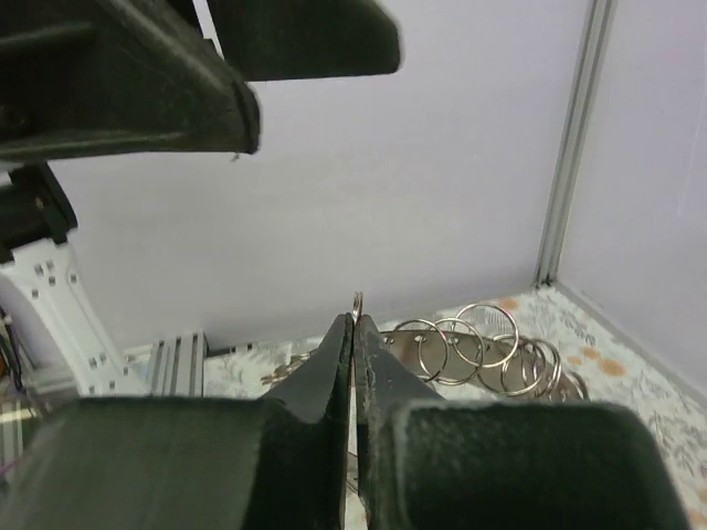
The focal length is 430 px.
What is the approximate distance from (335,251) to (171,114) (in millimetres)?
715

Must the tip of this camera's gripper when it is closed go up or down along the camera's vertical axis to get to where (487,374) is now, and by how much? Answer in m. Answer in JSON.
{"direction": "down", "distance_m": 0.149}

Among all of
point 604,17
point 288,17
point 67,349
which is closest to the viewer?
point 288,17

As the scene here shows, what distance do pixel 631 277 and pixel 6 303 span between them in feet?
3.381

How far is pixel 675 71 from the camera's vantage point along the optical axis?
0.605 metres

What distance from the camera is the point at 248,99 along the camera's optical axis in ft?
0.248

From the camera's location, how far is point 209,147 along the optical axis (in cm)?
8.3

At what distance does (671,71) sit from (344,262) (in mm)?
582

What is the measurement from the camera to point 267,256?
2.515 feet

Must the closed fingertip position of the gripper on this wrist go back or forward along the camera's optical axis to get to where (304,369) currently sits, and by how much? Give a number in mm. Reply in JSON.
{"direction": "back", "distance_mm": 53}

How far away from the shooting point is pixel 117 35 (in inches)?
3.13

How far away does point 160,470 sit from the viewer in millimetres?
31

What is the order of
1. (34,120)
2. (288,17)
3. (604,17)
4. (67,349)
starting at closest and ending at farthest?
(34,120)
(288,17)
(67,349)
(604,17)

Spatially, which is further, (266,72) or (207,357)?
(207,357)

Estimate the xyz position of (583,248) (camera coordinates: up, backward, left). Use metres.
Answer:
(0.041, -0.843, -0.444)

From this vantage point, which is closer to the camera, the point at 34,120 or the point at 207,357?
the point at 34,120

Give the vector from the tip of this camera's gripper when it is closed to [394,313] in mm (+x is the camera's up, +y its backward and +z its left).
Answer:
(-70, -743, -78)

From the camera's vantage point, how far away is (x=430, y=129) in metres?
0.732

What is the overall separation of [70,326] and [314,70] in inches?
16.31

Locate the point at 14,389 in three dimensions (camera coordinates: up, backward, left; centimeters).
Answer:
(-19.6, -70.2, 56.2)

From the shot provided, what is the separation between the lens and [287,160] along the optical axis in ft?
2.278

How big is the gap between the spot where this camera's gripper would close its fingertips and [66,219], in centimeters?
40.3

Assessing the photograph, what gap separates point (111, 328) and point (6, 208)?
41.0cm

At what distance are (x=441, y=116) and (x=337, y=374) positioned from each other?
708mm

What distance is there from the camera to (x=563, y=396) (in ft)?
2.117

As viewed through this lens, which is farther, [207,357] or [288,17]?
[207,357]

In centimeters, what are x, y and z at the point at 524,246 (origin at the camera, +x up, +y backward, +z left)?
(4.9, -91.5, -35.4)
